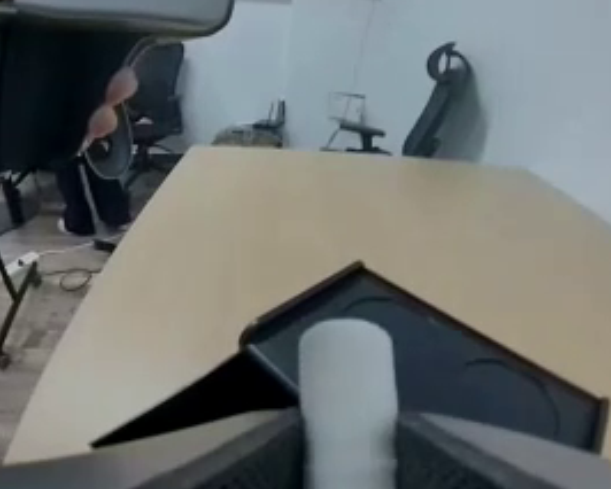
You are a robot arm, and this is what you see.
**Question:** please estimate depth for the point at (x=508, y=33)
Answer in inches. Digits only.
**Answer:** 40

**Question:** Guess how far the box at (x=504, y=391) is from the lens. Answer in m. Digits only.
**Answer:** 0.21

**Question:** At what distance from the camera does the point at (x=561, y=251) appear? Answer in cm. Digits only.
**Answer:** 53

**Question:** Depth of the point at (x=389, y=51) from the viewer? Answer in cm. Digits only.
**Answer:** 220

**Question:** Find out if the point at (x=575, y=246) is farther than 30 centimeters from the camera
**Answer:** yes

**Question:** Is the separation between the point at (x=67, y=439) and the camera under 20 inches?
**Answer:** yes

